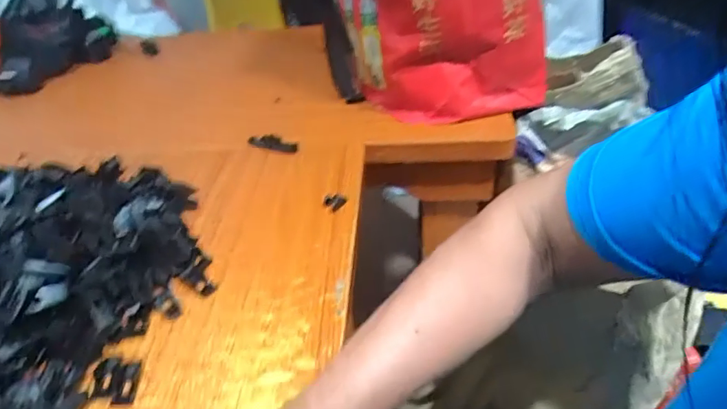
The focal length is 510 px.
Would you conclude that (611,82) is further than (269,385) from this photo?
Yes

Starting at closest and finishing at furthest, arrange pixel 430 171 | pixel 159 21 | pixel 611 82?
pixel 430 171, pixel 611 82, pixel 159 21

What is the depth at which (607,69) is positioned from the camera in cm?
86.4

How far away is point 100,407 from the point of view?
388 mm

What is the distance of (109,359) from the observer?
0.422m

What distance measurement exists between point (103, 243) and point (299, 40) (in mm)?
754

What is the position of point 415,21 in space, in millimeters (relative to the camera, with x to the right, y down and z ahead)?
(64, -229, 639)

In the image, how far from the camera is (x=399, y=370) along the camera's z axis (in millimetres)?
313

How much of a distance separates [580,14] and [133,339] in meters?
1.153

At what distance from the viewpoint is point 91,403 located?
389 millimetres

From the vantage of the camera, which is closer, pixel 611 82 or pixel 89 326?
pixel 89 326

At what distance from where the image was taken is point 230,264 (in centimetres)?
49.8

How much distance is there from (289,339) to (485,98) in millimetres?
449

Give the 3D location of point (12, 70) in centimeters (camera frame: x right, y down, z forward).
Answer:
(-62.3, -23.7, 86.4)

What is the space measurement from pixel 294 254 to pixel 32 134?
1.739ft

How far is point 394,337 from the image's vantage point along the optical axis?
1.082 feet

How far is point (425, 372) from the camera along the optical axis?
0.320m

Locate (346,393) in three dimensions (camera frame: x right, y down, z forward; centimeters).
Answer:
(-1.1, 11.5, 30.9)

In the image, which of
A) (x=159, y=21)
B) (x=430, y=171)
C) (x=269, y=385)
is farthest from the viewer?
(x=159, y=21)

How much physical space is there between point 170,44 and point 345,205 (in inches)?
27.25

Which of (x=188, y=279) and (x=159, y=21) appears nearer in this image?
(x=188, y=279)

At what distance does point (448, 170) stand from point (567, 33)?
677 millimetres

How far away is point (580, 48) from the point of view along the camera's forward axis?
1.227 metres
